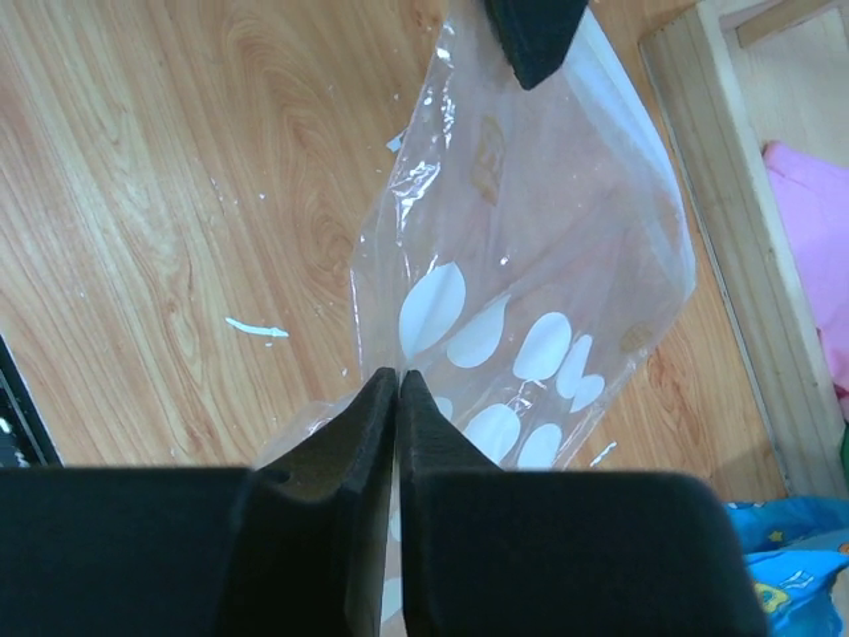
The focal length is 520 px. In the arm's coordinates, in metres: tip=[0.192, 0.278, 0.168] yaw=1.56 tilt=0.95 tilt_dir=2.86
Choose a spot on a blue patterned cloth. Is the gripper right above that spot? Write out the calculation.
Blue patterned cloth: pixel (788, 550)
Going straight down, the gripper lands at: (309, 358)
Error right in the picture: about 0.302 m
Error up in the picture: about -0.127 m
Picture right, in the arm's axes = (cos(yaw), sin(yaw)) = (cos(1.56), sin(1.56)) = (0.011, 1.000)
Picture up, in the arm's axes = (-sin(yaw), cos(yaw)) = (-1.000, 0.011)
Move = error right * picture right + error up * picture up = 0.302 * (0.011, 1.000) + (-0.127) * (-1.000, 0.011) = (0.130, 0.301) m
New position = tip + move = (0.192, 0.278) + (0.130, 0.301) = (0.322, 0.579) m
Length of the move = sqrt(0.130^2 + 0.301^2) = 0.328 m
Lined up (within 0.02 m)? 0.328 >= 0.02, so no
